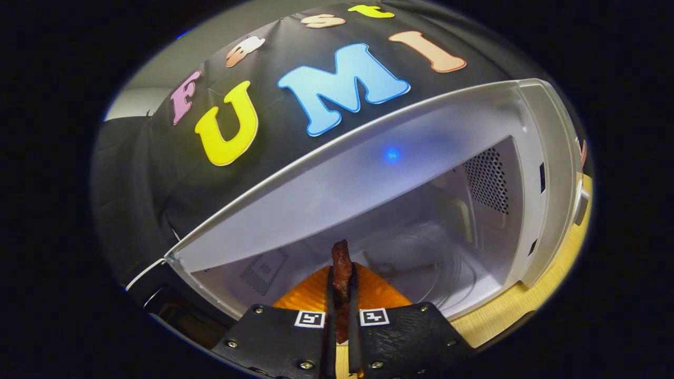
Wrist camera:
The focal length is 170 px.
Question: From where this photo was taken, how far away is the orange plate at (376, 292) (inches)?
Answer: 3.6

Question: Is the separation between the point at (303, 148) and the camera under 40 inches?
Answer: Yes

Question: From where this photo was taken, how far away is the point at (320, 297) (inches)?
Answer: 3.5

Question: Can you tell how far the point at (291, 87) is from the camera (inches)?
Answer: 16.4

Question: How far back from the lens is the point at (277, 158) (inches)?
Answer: 18.4

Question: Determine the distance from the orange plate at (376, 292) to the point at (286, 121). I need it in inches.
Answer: 20.1

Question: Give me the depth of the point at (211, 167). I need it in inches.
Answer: 19.0

